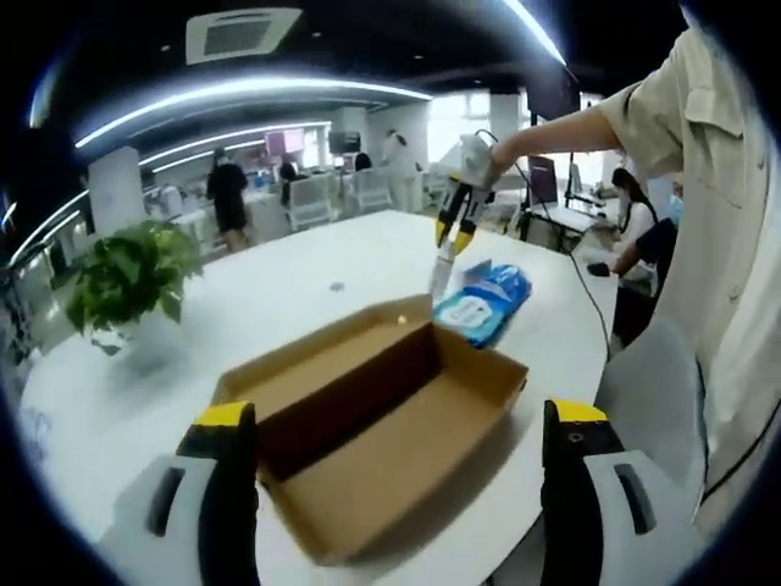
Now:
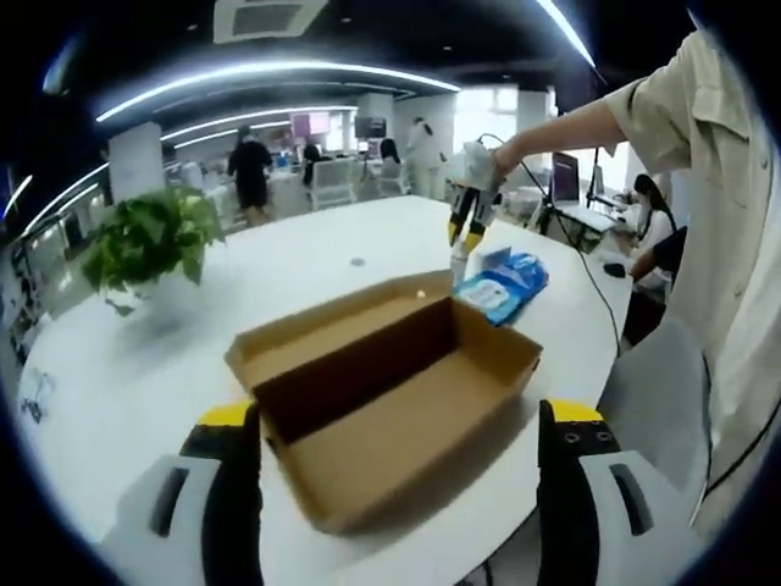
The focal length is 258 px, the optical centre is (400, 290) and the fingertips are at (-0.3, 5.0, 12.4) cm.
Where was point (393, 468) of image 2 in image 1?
[390, 497]
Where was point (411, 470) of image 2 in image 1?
[408, 497]
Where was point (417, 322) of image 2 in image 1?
[400, 351]
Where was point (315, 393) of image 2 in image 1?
[304, 431]
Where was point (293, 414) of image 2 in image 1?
[284, 451]
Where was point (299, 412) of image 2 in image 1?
[290, 448]
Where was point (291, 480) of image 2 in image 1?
[287, 519]
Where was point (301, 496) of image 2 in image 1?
[299, 534]
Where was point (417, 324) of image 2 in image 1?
[400, 352]
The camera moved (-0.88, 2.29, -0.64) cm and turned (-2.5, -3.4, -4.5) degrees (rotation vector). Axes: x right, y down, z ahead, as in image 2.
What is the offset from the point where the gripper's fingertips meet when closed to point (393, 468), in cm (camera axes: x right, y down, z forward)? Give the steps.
In image 1: (390, 497)
Lens distortion: too large to triangulate
Estimated depth ≈ 23.0 cm
Right of the camera ≈ -0.7 cm
Down from the camera ≈ 19.1 cm
From the fingertips = (right, down, depth) - fingertips = (-0.7, 19.1, 23.0) - (-0.3, 5.0, 12.4) = (-0.4, 14.1, 10.6) cm
Between the fingers? no
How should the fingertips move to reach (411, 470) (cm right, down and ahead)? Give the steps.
In image 1: (408, 497)
Lens distortion: too large to triangulate
Estimated depth ≈ 22.7 cm
Right of the camera ≈ 1.2 cm
Down from the camera ≈ 19.2 cm
From the fingertips = (right, down, depth) - fingertips = (1.2, 19.2, 22.7) - (-0.3, 5.0, 12.4) = (1.5, 14.2, 10.3) cm
Between the fingers? no
